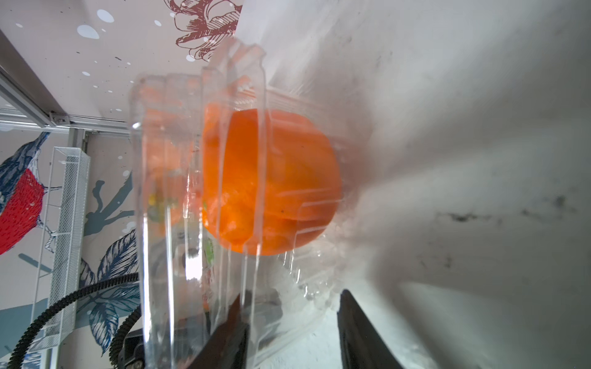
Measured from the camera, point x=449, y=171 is 7.3 cm away.
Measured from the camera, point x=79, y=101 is 56.7 cm away.
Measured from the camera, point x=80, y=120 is 62.3 cm away.
